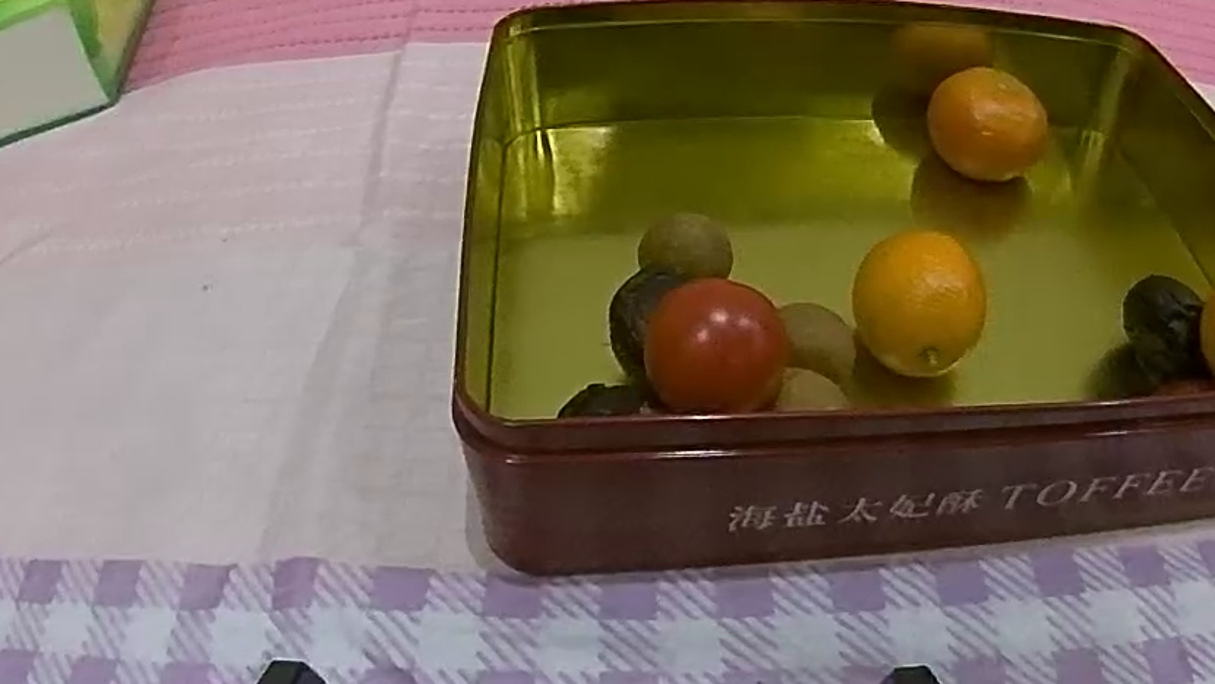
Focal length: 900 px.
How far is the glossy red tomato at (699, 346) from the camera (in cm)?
19.9
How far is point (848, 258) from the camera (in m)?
0.262
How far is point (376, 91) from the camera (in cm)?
33.4
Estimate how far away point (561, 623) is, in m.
0.194
